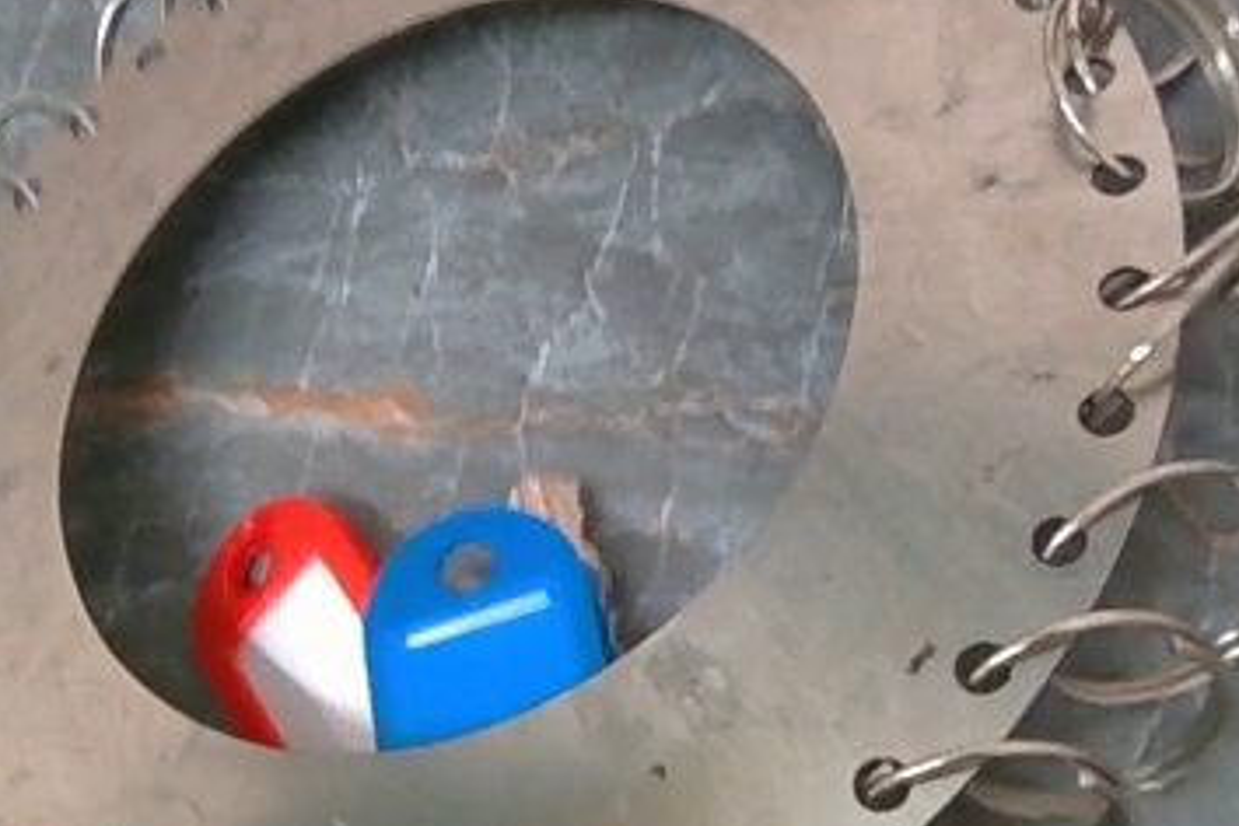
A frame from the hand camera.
<question>A point one quarter of the way from the red-tagged key at pixel (288, 579) toward the blue tag at pixel (484, 624) lies on which side of the red-tagged key at pixel (288, 579), right or left? Answer in JSON.</question>
<answer>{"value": "right"}</answer>
<question>If I put my fingers on the right side of the blue tag at pixel (484, 624), from the camera's view, are they between the blue tag at pixel (484, 624) and the red-tagged key at pixel (288, 579)? Answer in JSON.</question>
<answer>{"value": "no"}</answer>
